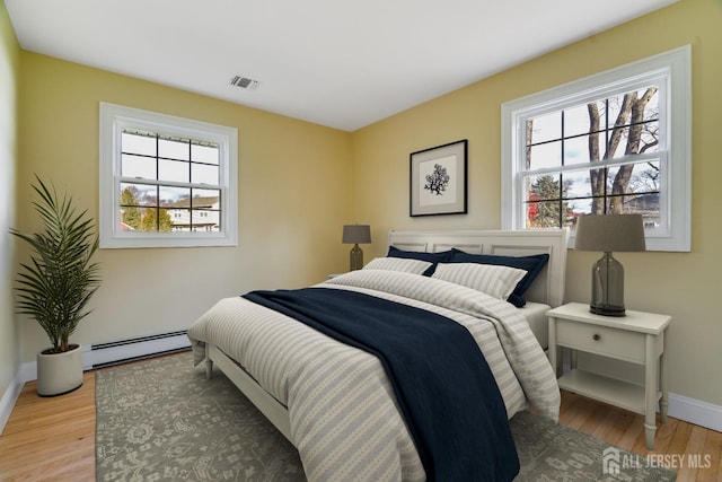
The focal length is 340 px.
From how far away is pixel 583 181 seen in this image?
2625mm

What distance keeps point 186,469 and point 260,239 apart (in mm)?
2534

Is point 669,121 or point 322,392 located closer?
point 322,392

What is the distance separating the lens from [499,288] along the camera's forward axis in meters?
2.36

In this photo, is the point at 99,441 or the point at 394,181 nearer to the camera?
the point at 99,441

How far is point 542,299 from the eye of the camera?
2592 mm

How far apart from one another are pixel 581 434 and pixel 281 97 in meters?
3.72

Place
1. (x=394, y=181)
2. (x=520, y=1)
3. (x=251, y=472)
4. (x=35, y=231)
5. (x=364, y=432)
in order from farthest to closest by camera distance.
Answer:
(x=394, y=181) > (x=35, y=231) > (x=520, y=1) > (x=251, y=472) > (x=364, y=432)

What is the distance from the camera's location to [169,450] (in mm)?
1790

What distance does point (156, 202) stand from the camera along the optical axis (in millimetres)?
3340

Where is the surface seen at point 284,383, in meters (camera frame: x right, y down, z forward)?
(-0.33, 0.62, 1.47)

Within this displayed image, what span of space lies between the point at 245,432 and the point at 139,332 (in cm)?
188

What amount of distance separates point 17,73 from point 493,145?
384 centimetres

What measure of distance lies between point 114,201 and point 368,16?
2661 millimetres

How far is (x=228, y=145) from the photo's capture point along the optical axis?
3670 millimetres

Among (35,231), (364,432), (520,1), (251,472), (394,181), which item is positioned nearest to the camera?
(364,432)

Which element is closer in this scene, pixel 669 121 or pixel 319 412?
pixel 319 412

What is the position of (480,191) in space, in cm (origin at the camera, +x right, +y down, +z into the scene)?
(113, -47, 322)

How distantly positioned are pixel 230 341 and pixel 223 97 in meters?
2.67

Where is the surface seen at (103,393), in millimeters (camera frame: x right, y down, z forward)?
(-1872, 1106, 2467)

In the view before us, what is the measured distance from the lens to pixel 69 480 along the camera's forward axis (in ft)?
5.28

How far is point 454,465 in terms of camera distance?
4.11 feet

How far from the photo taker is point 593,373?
2.42 meters
